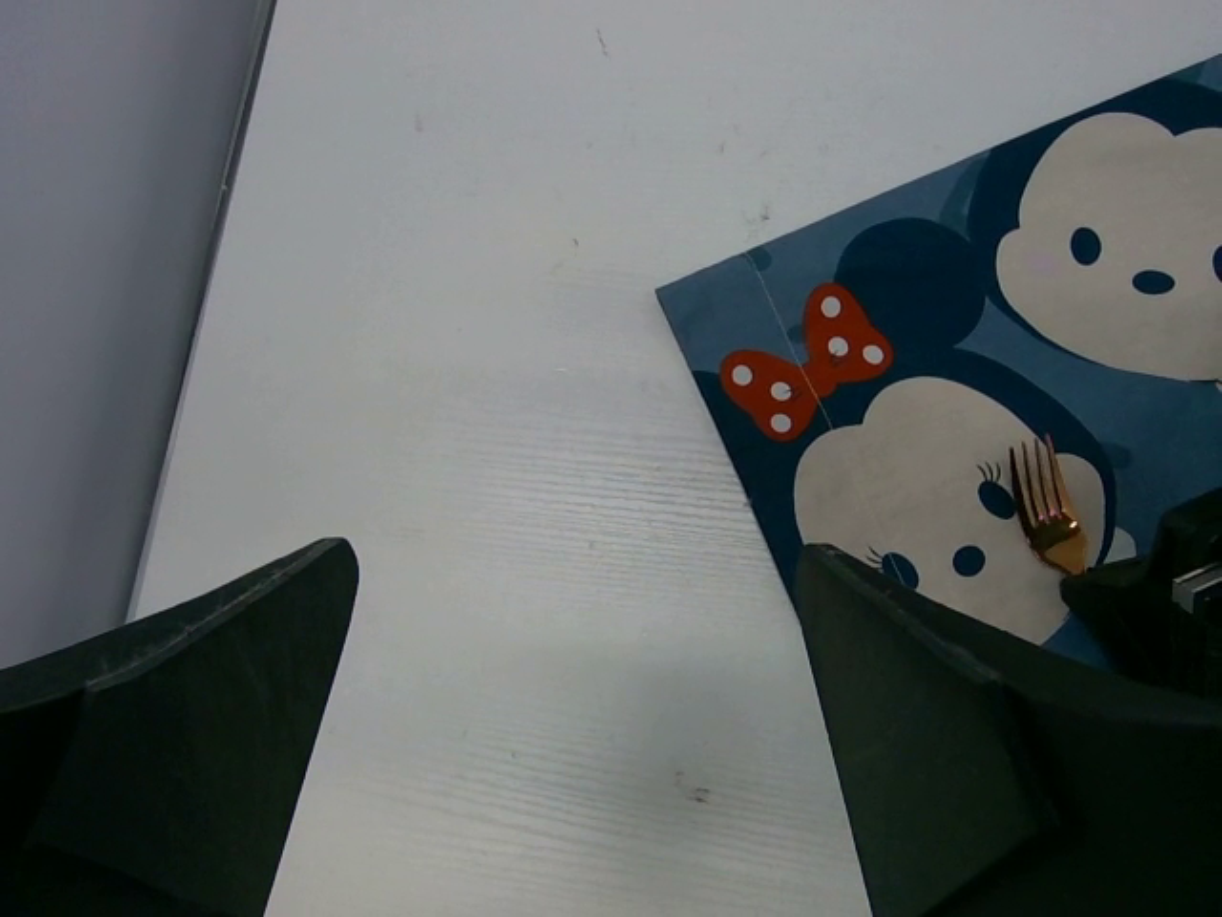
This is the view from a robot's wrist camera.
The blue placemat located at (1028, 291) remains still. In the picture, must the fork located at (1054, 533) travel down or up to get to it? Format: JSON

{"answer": "up"}

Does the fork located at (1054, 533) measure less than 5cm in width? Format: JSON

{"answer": true}

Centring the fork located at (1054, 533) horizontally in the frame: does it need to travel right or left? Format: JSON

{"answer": "left"}

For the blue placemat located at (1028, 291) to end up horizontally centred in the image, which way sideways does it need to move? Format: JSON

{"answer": "left"}

